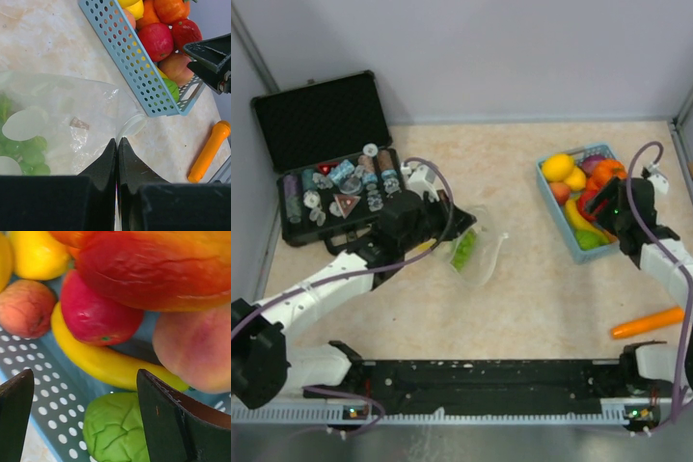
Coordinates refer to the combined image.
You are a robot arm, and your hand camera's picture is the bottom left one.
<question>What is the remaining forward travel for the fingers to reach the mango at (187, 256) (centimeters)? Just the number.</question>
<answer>2.5</answer>
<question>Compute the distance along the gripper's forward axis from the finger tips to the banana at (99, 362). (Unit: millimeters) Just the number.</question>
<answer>44</answer>
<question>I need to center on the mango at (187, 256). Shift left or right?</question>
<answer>right</answer>
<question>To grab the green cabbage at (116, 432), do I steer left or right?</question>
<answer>right</answer>
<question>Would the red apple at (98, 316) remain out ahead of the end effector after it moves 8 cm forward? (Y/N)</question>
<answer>N.</answer>
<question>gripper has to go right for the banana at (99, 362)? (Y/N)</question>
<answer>Y.</answer>
